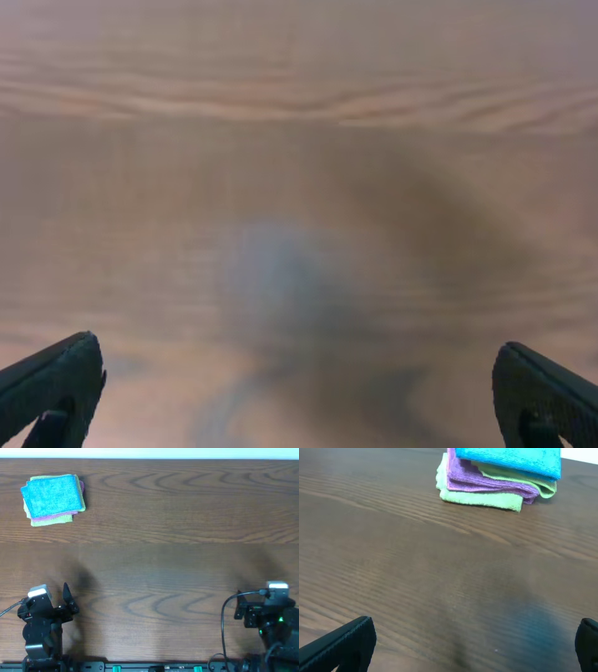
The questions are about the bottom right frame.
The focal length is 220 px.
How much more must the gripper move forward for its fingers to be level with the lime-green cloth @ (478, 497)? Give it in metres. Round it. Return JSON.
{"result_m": 0.29}
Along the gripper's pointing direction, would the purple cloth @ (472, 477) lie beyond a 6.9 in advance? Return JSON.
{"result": true}
